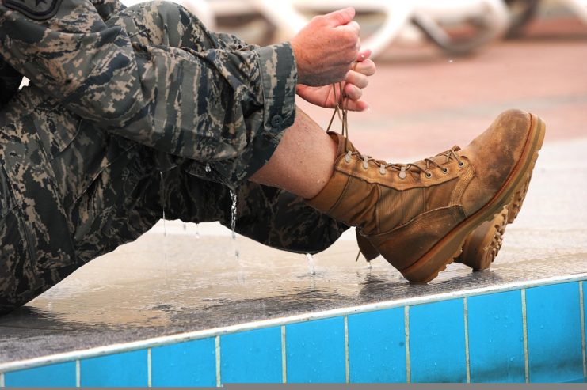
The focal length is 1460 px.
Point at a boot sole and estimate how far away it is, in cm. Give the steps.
Location: (481, 215)
Edges: (417, 282), (544, 125)
Size in the image = √((544 − 417)² + (282 − 125)²) = 202 px
Real size ≈ 30.2 cm
Distance from the camera = focal length × real size ÷ size in the image = 1460 × 30.2 ÷ 202 = 218.3 cm
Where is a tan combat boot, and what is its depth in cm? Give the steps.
Location: (432, 194)
Edges: (337, 219), (541, 145)
Size in the image = √((541 − 337)² + (219 − 145)²) = 217 px
Real size ≈ 32.4 cm
Distance from the camera = focal length × real size ÷ size in the image = 1460 × 32.4 ÷ 217 = 218.0 cm
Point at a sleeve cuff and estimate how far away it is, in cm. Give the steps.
Location: (278, 85)
Edges: (277, 44), (280, 133)
Size in the image = √((280 − 277)² + (133 − 44)²) = 89 px
Real size ≈ 11.9 cm
Distance from the camera = focal length × real size ÷ size in the image = 1460 × 11.9 ÷ 89 = 195.2 cm
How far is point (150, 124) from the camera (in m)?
1.925
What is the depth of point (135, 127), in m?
1.924
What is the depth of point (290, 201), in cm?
230.8
